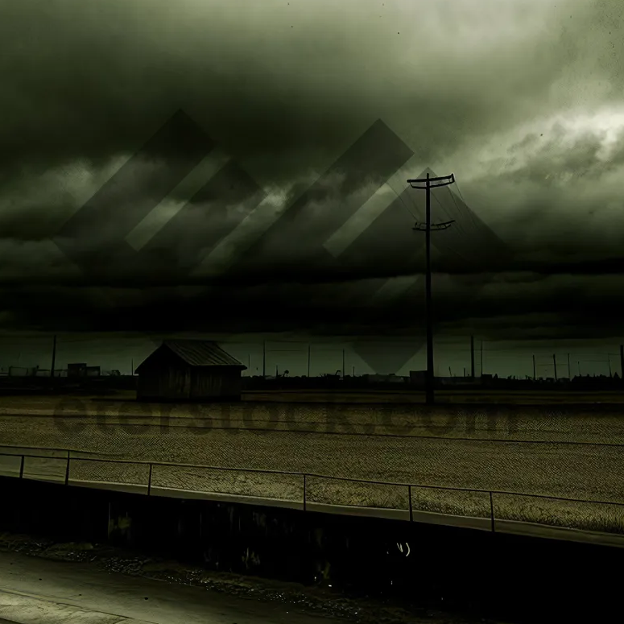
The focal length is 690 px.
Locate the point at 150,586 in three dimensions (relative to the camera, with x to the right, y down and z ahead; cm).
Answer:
(-285, 483, 1240)

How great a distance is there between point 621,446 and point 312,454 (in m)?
16.9

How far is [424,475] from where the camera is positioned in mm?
26892

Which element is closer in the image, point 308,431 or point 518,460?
point 518,460

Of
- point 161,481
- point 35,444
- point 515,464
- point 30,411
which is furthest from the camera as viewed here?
point 30,411

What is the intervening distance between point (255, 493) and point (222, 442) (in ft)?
52.4

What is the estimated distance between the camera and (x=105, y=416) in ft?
176

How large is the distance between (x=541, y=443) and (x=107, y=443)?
77.3 ft

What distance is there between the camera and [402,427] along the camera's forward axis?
46.7 m

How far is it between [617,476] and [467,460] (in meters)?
6.10

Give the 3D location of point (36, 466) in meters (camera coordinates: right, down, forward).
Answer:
(-11.45, 6.42, 28.57)

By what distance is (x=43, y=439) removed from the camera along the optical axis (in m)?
39.7

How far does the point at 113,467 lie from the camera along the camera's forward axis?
1098 inches

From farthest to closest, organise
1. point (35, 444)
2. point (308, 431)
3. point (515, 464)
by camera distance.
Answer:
point (308, 431)
point (35, 444)
point (515, 464)

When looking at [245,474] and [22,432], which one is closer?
[245,474]

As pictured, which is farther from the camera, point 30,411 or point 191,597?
point 30,411

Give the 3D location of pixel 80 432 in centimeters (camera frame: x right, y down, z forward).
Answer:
(-1454, 758, 4317)

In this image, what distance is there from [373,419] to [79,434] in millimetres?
22368

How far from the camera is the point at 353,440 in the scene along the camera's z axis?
39.1 meters

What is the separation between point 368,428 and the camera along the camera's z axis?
46.5 m

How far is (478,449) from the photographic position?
35497mm

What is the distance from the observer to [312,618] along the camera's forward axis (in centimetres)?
1091

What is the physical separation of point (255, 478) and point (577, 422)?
113 feet
